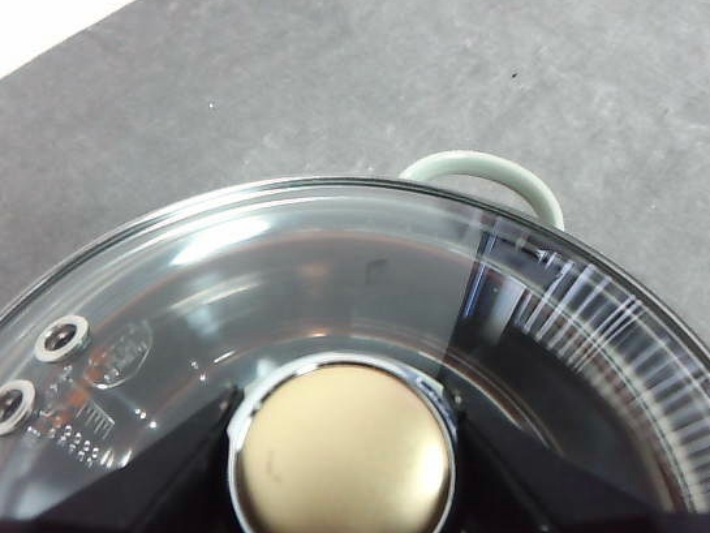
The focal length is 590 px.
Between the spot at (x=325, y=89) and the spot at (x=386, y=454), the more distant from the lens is the spot at (x=325, y=89).
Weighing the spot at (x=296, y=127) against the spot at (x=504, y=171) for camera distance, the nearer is the spot at (x=504, y=171).
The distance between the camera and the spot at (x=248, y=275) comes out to 0.180 meters.
